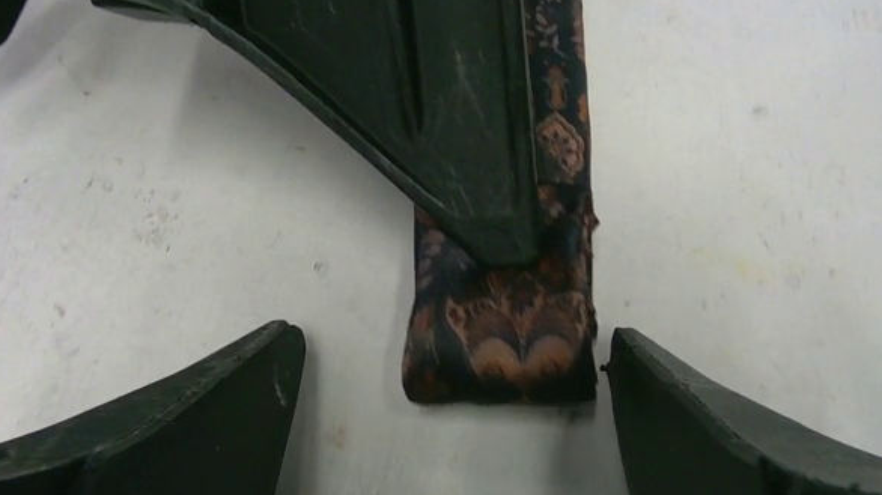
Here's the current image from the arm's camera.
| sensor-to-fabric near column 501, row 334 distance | 0.136 m |
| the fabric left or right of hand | Right |
